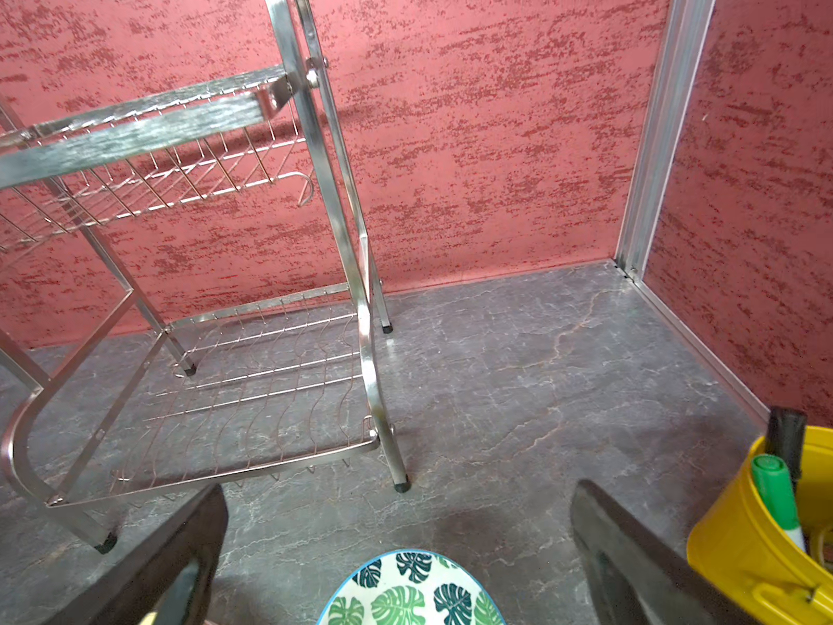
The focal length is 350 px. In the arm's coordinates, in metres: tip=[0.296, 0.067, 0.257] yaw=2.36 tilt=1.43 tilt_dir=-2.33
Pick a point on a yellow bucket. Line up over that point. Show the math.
Yellow bucket: at (741, 550)
Going straight down, the gripper lands: below the picture
Offset right in the picture ≈ 0.183 m
Offset up in the picture ≈ 0.044 m
Picture right, in the arm's axes = (cos(yaw), sin(yaw)) = (cos(2.36), sin(2.36)) = (-0.710, 0.704)
Picture up, in the arm's axes = (-sin(yaw), cos(yaw)) = (-0.704, -0.710)
Move = offset right * picture right + offset up * picture up = 0.183 * (-0.710, 0.704) + 0.044 * (-0.704, -0.710) = (-0.161, 0.098) m
Goal = tip + move = (0.296, 0.067) + (-0.161, 0.098) = (0.135, 0.165) m
Length of the move = sqrt((-0.161)^2 + 0.098^2) = 0.188 m
Lined up before the move (within 0.02 m)? 0.188 >= 0.02, so no
